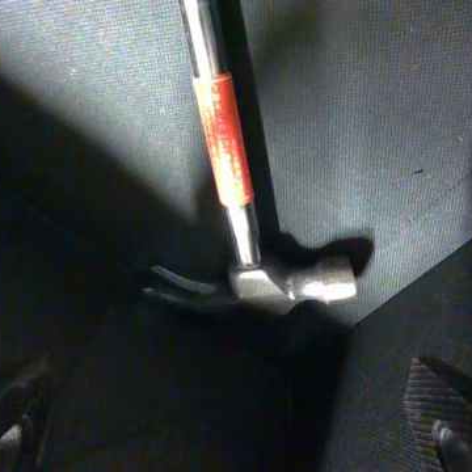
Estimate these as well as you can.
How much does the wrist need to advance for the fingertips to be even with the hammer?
1.9 in
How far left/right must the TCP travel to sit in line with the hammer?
0.6 in to the right
